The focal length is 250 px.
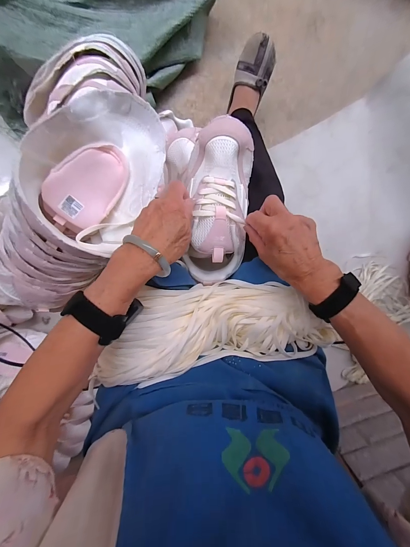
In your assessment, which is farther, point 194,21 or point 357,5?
point 357,5

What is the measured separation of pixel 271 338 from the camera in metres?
0.361

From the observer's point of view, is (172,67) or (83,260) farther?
(172,67)

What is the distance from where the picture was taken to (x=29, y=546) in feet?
0.544

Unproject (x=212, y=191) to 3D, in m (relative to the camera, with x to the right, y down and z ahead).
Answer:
(0.011, -0.120, 0.362)

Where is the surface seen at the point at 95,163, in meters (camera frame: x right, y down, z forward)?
(-0.152, -0.152, 0.345)

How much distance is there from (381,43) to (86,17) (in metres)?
0.804

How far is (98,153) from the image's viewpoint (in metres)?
0.342

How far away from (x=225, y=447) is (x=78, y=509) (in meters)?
0.136

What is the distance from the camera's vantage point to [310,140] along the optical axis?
0.719 m

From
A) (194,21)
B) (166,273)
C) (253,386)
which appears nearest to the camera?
(166,273)

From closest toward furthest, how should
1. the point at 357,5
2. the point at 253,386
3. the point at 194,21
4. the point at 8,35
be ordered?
the point at 253,386, the point at 8,35, the point at 194,21, the point at 357,5

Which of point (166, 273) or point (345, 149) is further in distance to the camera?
point (345, 149)

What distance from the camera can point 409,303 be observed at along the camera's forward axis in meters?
0.780

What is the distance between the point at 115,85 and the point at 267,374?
572 mm

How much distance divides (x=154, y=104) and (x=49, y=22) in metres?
0.256

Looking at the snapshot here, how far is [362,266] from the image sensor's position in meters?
0.785

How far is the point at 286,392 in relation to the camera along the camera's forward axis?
0.371 meters

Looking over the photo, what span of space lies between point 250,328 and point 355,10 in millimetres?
969

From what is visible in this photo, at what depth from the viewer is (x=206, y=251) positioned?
0.372 metres

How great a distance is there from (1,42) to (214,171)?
1.764ft

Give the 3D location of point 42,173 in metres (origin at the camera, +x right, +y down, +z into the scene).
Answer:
(-0.212, -0.130, 0.324)

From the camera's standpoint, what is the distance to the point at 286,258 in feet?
0.996
